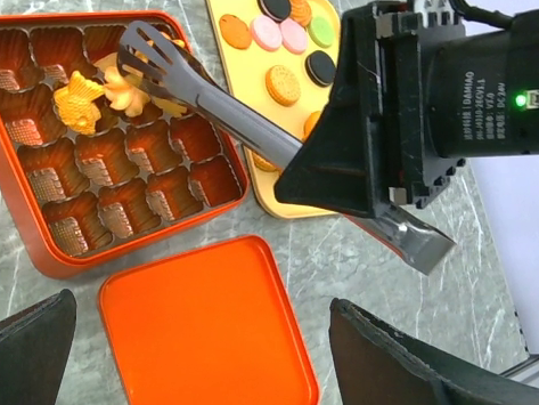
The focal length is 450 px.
With pixel x increasing to the right, is the orange-red gridded box at (49, 258)'s x-coordinate minus the image centre's x positive or negative? negative
Cropping away the upper part of the picture bit by bit, which of the lid at (211, 355) or the orange cookie at (234, 30) is the last to remain? the lid
Cropping slivers off the image's lower edge, which object is lost sooner, the orange cookie at (234, 30) or the lid at (211, 355)? the lid
